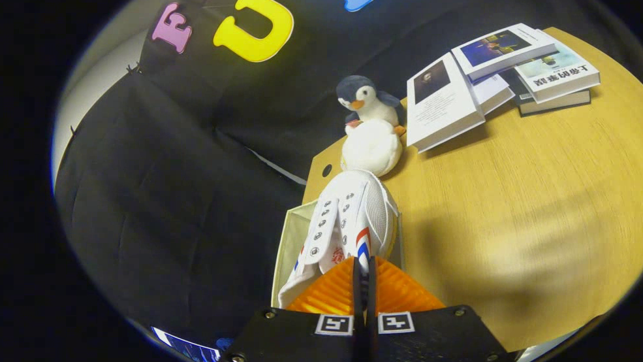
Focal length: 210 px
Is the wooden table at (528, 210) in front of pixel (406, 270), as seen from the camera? yes
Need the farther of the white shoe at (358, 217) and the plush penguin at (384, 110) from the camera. the plush penguin
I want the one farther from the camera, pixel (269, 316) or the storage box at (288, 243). the storage box at (288, 243)
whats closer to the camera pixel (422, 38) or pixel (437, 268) pixel (437, 268)
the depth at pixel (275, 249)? 40.5 inches
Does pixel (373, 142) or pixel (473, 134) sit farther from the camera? pixel (373, 142)
